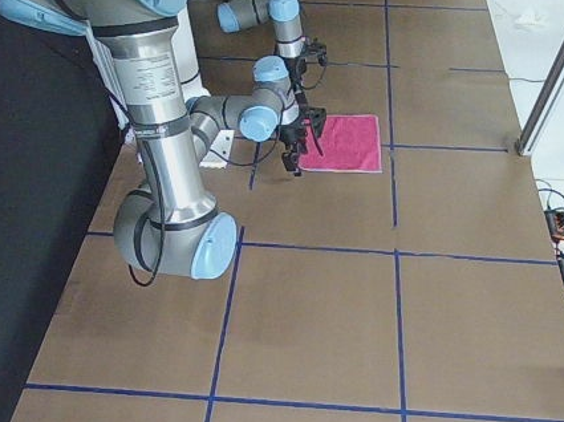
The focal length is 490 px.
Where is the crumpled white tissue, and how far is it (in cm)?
(530, 17), 203.9 cm
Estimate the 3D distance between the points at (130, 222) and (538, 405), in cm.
88.5
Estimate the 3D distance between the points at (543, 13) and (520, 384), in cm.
172.6
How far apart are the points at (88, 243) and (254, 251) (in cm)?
42.5
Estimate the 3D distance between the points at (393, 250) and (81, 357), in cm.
77.6
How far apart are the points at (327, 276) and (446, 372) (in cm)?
35.3
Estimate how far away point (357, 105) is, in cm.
157.0
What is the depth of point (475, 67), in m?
1.692
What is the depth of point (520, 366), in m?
1.060
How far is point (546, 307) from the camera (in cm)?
114.5
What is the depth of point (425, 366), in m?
1.060
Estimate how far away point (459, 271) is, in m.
1.203
